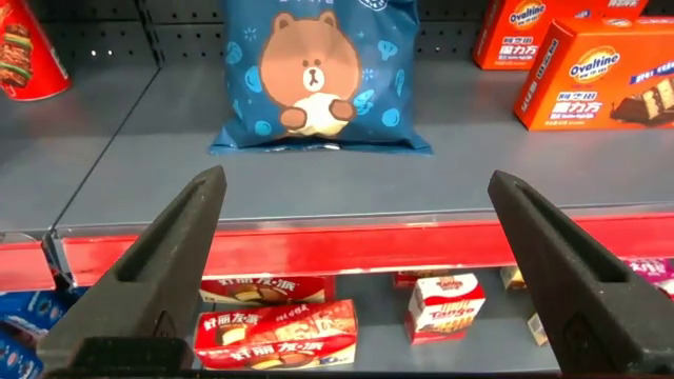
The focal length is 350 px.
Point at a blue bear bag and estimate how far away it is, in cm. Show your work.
Location: (319, 53)
Endpoints: (225, 76), (412, 76)
Size in the image = 412 - 225 = 187 px
True size ~ 16.8 cm
Depth = focal length * true size / size in the image = 350 * 16.8 / 187 = 31.4 cm
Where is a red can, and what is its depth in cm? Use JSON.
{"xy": [34, 75], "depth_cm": 38.6}
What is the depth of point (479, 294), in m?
0.54
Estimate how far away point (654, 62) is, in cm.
31.7
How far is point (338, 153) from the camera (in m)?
0.33
